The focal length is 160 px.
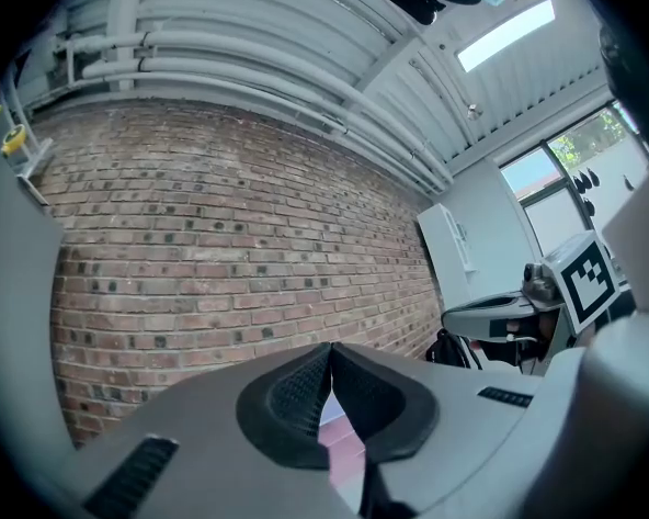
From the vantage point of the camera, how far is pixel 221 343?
46.6cm

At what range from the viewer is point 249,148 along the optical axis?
78.5 centimetres

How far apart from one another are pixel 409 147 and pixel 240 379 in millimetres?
2090

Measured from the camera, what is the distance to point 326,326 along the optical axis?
2.257 ft

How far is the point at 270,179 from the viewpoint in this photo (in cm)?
79.1

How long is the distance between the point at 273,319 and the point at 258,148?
91.4 centimetres

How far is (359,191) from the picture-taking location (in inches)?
46.81

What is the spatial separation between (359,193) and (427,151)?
109.2 cm

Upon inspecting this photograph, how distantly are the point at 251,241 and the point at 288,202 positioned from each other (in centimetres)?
29.6

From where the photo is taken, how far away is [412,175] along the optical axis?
5.769 ft

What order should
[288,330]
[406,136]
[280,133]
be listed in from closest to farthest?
1. [288,330]
2. [280,133]
3. [406,136]

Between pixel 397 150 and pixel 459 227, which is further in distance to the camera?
pixel 459 227

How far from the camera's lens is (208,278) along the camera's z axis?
0.51 metres

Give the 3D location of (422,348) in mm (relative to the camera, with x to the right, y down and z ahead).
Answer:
(705, 644, 998)

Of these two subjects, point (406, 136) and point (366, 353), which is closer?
point (366, 353)

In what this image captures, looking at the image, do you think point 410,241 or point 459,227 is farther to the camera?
point 459,227

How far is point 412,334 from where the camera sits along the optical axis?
3.234 feet

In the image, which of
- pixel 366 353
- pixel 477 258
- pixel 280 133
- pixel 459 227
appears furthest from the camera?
pixel 477 258

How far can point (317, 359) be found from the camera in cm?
8.7

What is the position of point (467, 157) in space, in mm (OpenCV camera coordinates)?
(2134, -1550, 1766)

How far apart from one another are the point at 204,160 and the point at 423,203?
2.43 metres

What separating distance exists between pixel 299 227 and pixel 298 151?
0.60 metres

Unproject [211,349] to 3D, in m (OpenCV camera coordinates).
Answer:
(-0.372, 0.292, 0.442)
